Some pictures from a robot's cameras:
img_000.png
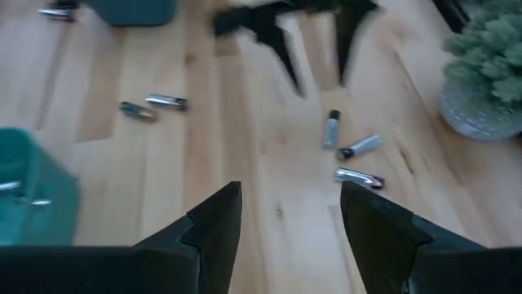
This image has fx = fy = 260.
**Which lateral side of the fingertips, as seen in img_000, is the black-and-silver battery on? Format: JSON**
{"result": "left"}

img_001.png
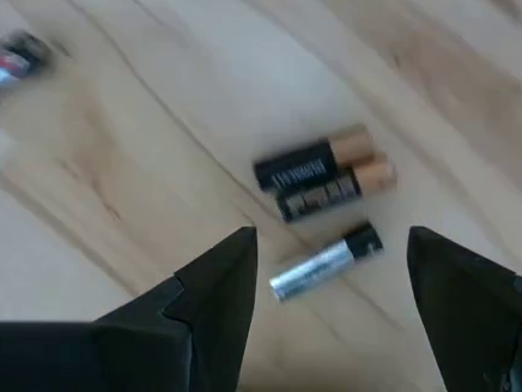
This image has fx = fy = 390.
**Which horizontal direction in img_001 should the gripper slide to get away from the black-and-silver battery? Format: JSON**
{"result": "left"}

